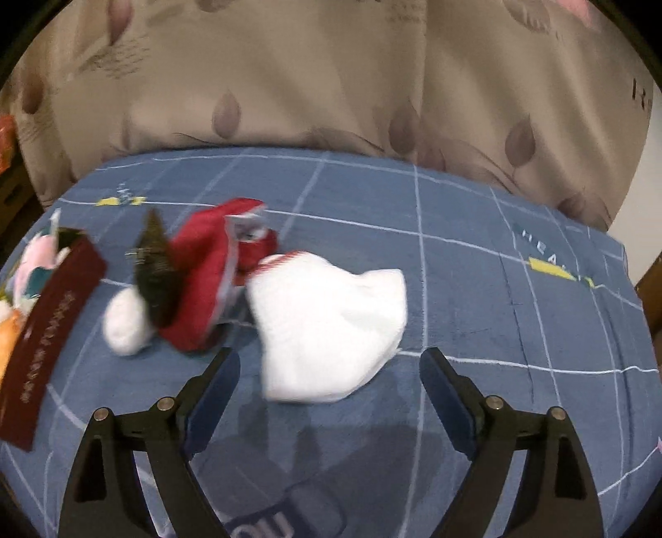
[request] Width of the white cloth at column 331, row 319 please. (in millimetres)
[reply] 81 millimetres
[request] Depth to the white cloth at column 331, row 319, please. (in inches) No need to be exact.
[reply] 5 inches
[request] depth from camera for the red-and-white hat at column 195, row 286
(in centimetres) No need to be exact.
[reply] 13 centimetres
